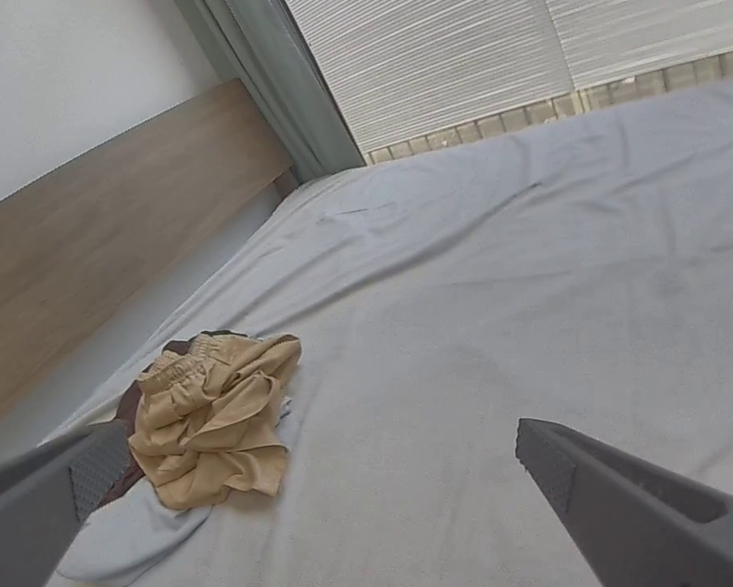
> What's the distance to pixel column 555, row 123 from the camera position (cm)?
99.1 centimetres.
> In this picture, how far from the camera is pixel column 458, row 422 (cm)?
46.6 centimetres.
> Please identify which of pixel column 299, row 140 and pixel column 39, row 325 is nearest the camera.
Pixel column 39, row 325.
